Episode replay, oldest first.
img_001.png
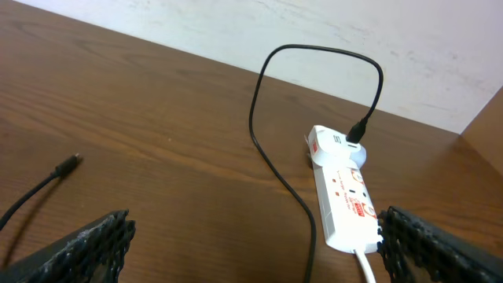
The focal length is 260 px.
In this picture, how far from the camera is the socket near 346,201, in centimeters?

Its depth is about 28.8 cm.

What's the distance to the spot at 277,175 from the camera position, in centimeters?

The spot at 277,175 sits about 33.2 cm away.

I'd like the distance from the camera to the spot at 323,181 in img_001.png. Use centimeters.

Estimated at 31.8 cm.

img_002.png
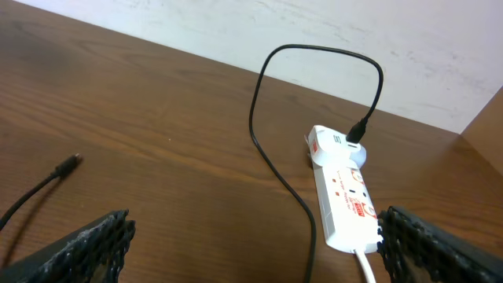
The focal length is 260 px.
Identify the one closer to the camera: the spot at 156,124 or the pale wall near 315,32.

The nearer one is the spot at 156,124.

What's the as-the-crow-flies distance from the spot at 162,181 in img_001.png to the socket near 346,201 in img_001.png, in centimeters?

About 20.7 cm.

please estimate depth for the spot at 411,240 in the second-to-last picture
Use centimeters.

Roughly 7.5 cm.

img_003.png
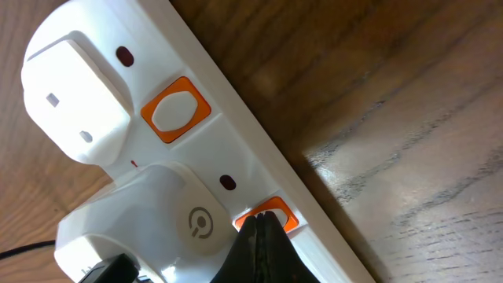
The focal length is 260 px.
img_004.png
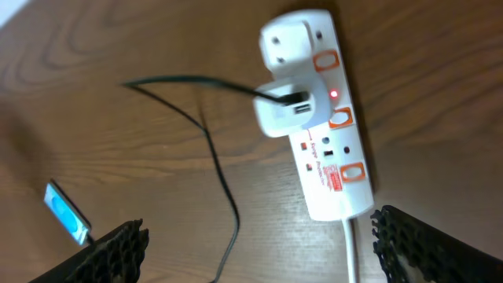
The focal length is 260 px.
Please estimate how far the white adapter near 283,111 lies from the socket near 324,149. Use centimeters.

approx 6.1 cm

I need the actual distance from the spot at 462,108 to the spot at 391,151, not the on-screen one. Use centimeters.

6.7 cm or so.

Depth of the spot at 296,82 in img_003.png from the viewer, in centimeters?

9.2 cm, roughly.

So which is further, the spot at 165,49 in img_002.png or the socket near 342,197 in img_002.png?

The spot at 165,49 in img_002.png is deeper.

